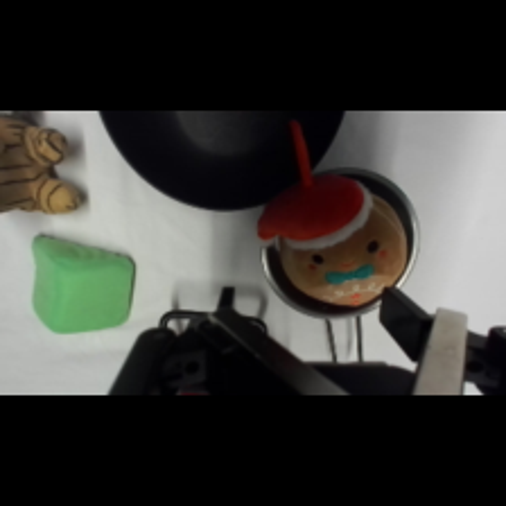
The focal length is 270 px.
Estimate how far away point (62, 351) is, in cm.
31.0
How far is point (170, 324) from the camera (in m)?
0.294
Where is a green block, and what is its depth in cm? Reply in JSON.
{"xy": [80, 283], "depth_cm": 24.7}
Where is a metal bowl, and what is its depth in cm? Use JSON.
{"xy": [409, 217], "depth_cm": 21.8}
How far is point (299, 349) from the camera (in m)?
0.305
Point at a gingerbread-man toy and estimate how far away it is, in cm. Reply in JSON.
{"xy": [339, 247], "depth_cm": 17.5}
